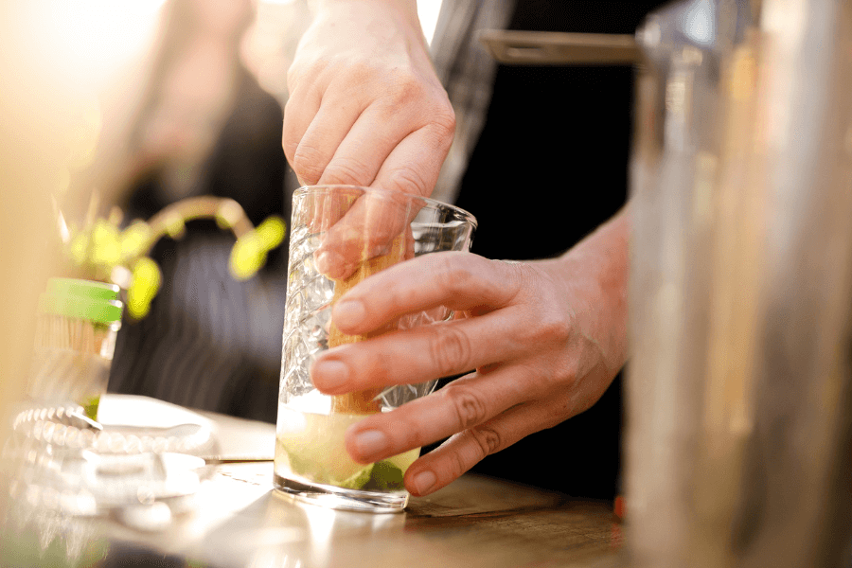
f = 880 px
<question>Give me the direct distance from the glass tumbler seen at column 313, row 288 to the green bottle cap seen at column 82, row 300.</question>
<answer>roughly 17.9 cm</answer>
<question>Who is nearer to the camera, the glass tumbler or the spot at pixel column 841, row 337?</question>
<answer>the spot at pixel column 841, row 337</answer>
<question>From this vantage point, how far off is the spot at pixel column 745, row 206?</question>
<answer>roughly 23.8 cm</answer>
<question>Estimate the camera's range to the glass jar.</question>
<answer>roughly 51.6 cm</answer>
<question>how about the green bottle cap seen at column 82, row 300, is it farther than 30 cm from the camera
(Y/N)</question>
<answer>Y</answer>
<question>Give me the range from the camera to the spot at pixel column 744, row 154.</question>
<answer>roughly 23.8 cm</answer>
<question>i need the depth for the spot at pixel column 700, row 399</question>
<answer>roughly 24.0 cm</answer>
